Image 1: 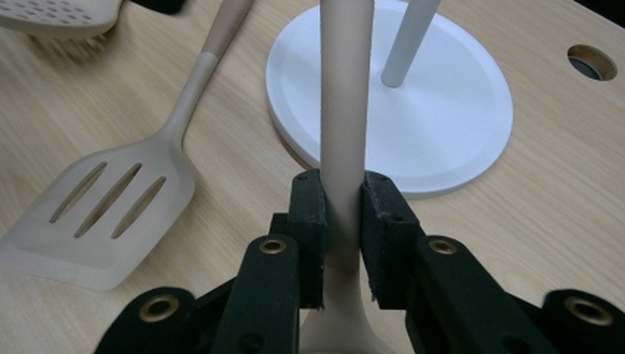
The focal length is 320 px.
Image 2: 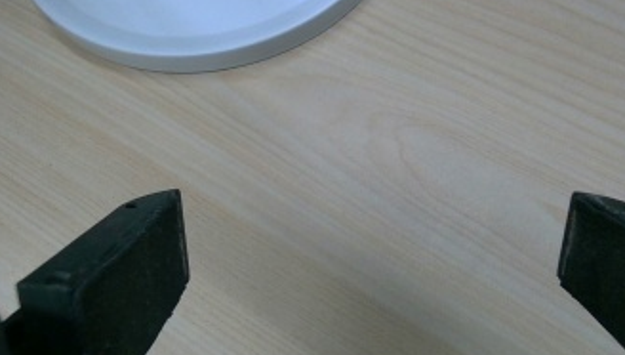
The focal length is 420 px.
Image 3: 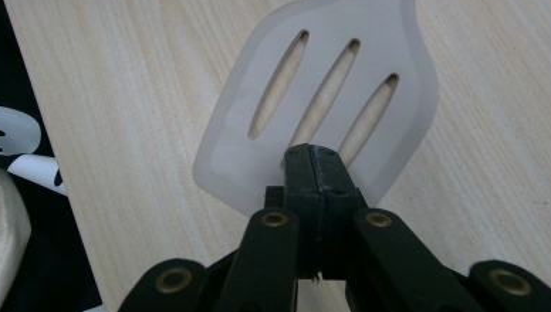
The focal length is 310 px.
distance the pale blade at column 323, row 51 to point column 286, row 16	2.2 centimeters.
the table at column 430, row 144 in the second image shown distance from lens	17.8 centimeters.
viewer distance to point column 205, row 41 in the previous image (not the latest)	19.5 centimeters.
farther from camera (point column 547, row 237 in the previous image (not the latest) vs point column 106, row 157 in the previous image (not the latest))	Point column 106, row 157 in the previous image (not the latest).
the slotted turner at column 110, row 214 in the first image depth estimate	17.1 centimeters.
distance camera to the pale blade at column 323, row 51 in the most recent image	12.3 centimeters.
